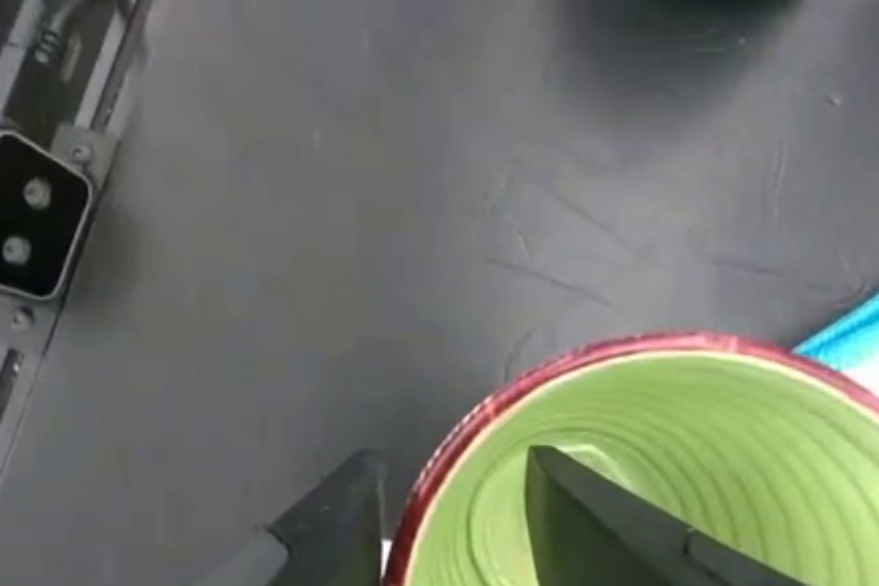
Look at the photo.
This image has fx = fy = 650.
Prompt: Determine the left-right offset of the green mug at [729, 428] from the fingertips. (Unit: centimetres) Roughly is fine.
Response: right by 4 centimetres

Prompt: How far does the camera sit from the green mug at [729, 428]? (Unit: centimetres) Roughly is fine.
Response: 10 centimetres

